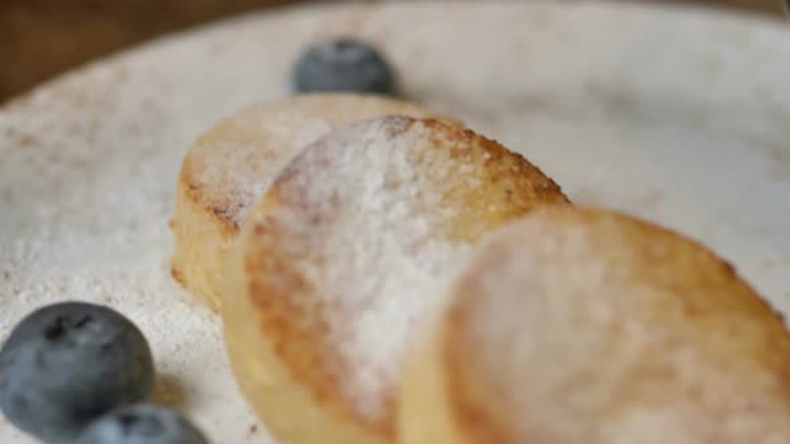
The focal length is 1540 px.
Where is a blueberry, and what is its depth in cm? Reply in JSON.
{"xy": [343, 68], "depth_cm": 25.6}
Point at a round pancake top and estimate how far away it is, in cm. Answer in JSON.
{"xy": [375, 245], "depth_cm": 17.4}
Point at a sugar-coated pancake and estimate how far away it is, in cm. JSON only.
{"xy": [249, 174], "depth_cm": 20.4}
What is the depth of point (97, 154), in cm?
24.2
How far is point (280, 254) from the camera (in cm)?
17.4
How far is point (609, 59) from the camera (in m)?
0.278
